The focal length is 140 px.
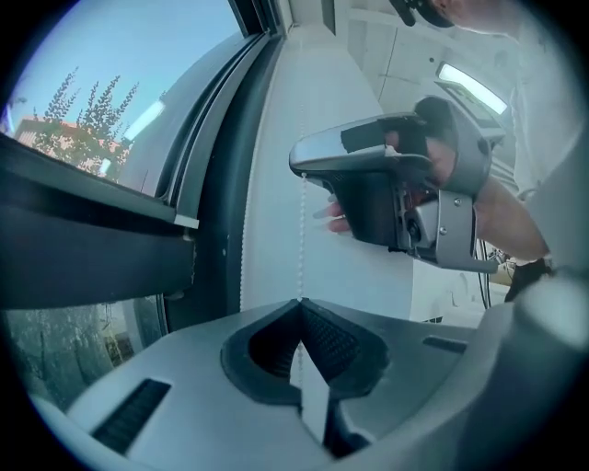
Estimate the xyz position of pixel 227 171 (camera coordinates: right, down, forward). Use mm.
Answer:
(-91, -83, 165)

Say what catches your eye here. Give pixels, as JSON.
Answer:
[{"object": "chain", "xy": [301, 240]}]

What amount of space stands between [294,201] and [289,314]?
0.143 meters

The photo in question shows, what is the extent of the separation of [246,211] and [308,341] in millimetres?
173

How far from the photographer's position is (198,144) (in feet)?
0.428

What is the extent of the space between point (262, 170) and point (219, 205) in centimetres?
8.6

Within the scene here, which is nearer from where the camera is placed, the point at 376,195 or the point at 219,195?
the point at 376,195

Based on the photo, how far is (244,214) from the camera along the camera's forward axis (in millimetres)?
185

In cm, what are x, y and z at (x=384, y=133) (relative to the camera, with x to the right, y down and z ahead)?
(6.9, -7.8, 8.4)

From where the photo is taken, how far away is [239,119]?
0.586 ft

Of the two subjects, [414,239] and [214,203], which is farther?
[214,203]

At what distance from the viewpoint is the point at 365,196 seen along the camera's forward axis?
115 millimetres

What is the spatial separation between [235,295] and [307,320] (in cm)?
11.7

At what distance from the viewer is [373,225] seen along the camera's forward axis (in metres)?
0.122

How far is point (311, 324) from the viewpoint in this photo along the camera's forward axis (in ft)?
0.234

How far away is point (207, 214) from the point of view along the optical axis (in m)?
0.159

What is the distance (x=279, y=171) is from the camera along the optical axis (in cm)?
19.4
